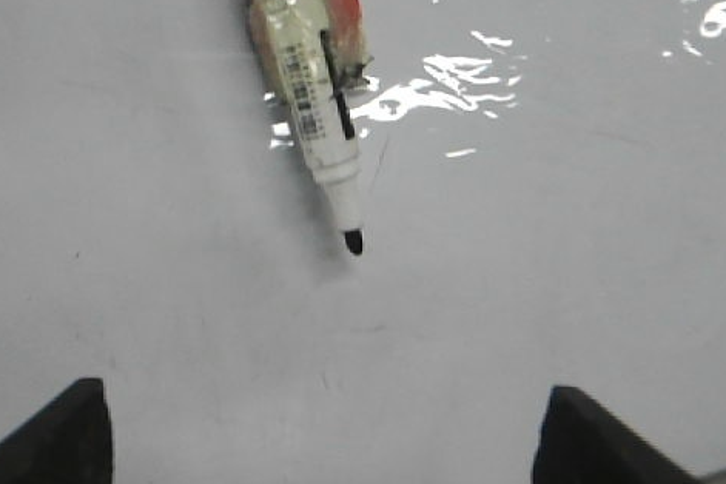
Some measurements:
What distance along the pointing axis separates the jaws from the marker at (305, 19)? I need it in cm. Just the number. 9.6
